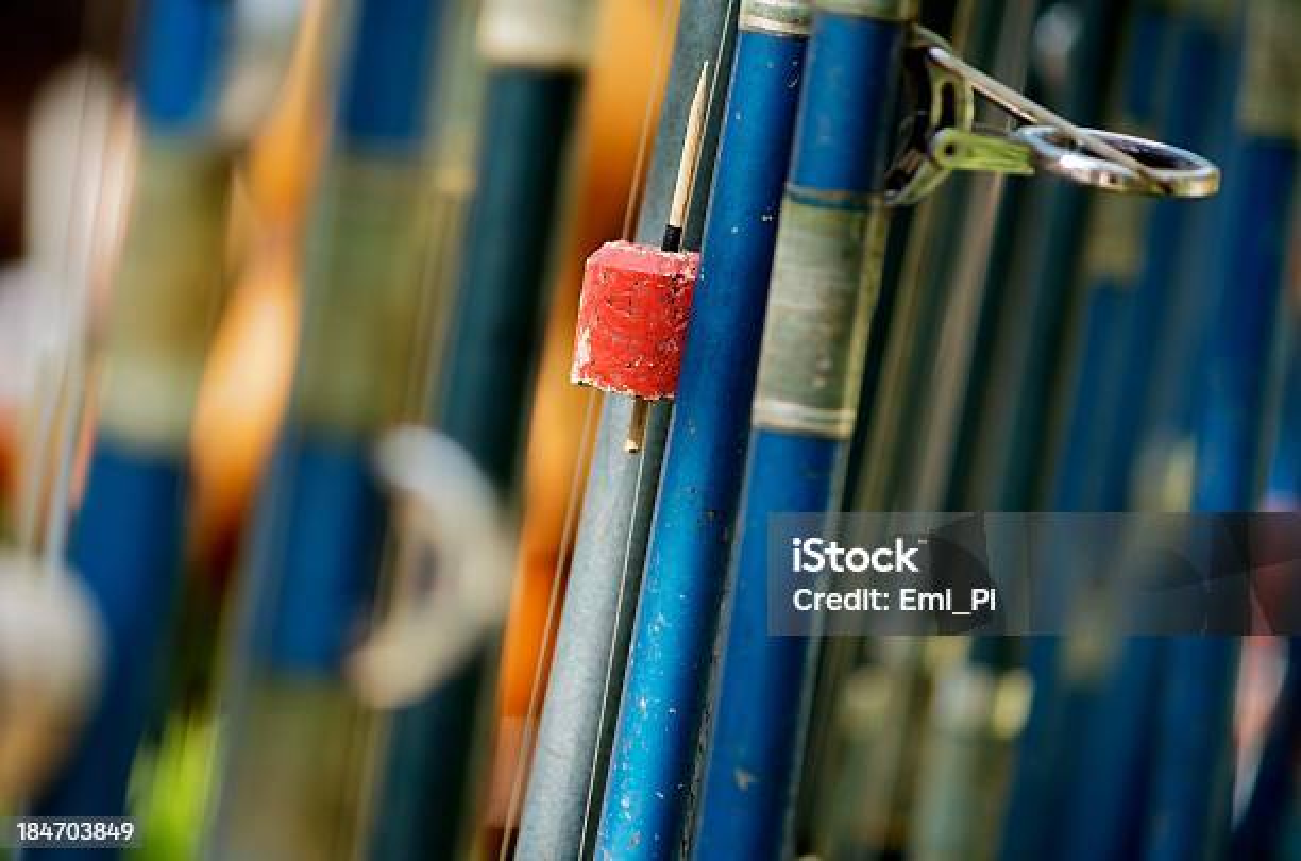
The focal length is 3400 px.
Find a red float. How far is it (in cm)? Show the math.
Position in the image: (634, 319)
Opposite edges: (619, 394), (647, 245)
Size in pixels = sqrt((647 - 619)^2 + (394 - 245)^2) = 152 px
Physical size: about 2.5 cm
Depth = focal length * physical size / size in pixels = 3400 * 2.5 / 152 = 55.9 cm
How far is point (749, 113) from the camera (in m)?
0.55
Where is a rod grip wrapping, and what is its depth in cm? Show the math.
Position in the image: (819, 315)
Opposite edges: (800, 432), (834, 203)
Size in pixels = sqrt((834 - 800)^2 + (432 - 203)^2) = 232 px
Physical size: about 3.6 cm
Depth = focal length * physical size / size in pixels = 3400 * 3.6 / 232 = 52.8 cm
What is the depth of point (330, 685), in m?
0.64
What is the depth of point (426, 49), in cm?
61.4
